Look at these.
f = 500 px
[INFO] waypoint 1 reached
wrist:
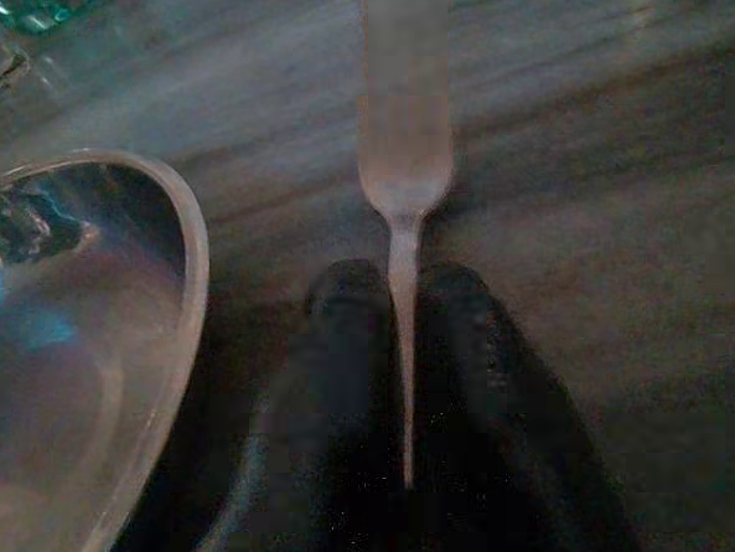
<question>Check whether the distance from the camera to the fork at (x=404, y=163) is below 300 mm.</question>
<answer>Yes</answer>
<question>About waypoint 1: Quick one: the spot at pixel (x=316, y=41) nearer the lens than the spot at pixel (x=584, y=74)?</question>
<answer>No</answer>
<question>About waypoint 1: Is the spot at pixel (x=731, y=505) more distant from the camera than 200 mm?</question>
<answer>No</answer>
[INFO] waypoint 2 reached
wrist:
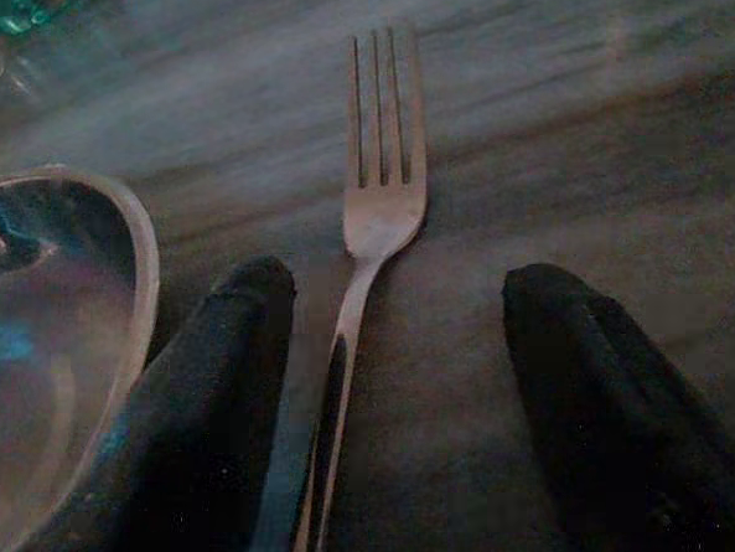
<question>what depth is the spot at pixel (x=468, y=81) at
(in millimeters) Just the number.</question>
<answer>146</answer>
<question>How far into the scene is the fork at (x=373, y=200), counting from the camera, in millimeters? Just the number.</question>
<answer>126</answer>
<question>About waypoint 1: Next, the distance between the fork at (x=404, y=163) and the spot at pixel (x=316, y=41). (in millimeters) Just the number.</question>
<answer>86</answer>
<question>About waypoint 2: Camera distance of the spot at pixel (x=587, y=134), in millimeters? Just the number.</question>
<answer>121</answer>
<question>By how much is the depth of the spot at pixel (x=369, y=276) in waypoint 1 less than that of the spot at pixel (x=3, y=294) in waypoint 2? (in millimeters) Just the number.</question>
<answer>48</answer>
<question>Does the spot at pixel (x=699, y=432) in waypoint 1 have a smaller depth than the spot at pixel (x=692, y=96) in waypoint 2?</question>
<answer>Yes</answer>
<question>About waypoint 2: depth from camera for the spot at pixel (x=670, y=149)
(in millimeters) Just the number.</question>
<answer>110</answer>
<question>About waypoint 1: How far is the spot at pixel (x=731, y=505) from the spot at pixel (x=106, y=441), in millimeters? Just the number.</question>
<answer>116</answer>
